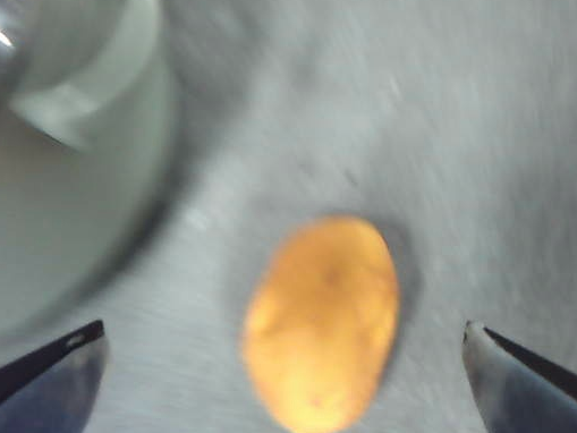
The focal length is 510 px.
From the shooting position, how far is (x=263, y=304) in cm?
22.8

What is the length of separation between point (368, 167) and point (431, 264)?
6.1cm

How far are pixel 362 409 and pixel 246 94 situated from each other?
18.5 cm

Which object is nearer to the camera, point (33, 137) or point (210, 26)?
point (33, 137)

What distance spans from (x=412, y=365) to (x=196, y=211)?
141mm

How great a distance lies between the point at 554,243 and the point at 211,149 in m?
0.186

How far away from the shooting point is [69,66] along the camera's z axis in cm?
18.8

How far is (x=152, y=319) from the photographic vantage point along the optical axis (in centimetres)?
27.3

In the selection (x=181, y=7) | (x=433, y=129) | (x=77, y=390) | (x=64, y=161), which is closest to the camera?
(x=77, y=390)

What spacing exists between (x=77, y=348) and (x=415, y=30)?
0.838 ft

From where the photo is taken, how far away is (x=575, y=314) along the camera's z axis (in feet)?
0.768

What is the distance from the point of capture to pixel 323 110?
0.949 feet

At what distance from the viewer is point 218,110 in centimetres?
30.3

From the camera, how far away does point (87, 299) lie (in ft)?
0.930

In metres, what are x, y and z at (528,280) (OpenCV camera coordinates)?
(0.114, 0.030, 0.242)

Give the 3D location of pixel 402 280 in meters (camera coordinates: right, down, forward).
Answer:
(0.057, 0.032, 0.253)

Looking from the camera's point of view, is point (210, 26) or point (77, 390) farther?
point (210, 26)

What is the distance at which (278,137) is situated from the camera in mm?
290

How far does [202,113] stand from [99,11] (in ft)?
0.349

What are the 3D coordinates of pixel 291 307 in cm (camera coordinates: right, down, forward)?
(0.1, 3.9, 21.6)

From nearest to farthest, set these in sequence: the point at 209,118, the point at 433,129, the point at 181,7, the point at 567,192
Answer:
the point at 567,192, the point at 433,129, the point at 209,118, the point at 181,7

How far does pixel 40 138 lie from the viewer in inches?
7.38
